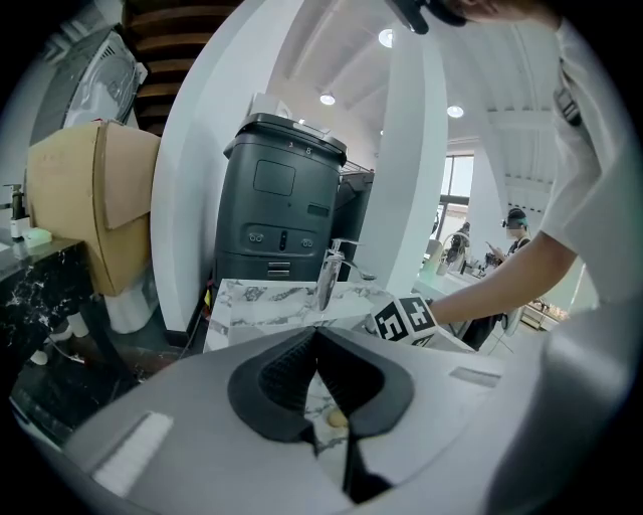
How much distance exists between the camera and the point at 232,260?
589 millimetres

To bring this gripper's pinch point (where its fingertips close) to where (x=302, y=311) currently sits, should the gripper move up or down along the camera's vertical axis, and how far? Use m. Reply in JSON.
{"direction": "down", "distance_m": 0.076}

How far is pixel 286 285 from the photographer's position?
14.08 inches

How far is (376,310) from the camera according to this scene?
0.734 feet

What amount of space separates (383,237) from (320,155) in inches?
17.90

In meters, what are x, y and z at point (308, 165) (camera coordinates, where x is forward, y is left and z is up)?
(0.598, 0.035, 0.388)

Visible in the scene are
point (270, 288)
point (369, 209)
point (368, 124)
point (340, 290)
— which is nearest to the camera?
point (270, 288)

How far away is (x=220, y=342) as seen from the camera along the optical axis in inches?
6.22

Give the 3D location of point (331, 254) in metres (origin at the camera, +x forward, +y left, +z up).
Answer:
(0.322, -0.030, 0.000)

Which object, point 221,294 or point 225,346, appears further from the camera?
point 221,294

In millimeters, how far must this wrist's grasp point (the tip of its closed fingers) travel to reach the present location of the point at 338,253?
216

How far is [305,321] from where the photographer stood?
0.30 metres

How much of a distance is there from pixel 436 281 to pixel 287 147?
1.10 m

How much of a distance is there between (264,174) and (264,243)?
0.28 meters

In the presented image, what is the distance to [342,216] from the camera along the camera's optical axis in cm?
107.3

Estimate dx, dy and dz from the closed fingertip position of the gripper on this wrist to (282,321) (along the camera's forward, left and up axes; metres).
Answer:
(0.176, 0.077, -0.080)

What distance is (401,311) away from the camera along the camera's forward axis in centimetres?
18.1

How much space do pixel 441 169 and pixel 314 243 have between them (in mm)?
670

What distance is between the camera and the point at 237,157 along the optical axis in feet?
1.64

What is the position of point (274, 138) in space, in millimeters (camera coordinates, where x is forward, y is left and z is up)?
(504, 168, 465)

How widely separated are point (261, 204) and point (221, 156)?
2.051 ft

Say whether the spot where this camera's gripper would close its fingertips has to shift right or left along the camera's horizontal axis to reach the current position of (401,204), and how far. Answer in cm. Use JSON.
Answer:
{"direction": "right", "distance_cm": 30.8}

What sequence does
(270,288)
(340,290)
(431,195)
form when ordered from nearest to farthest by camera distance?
1. (270,288)
2. (340,290)
3. (431,195)

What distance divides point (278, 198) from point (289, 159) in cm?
17.0

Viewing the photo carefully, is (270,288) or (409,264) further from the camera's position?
(409,264)

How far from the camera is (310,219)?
683 mm

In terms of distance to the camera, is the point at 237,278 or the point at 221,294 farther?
the point at 237,278
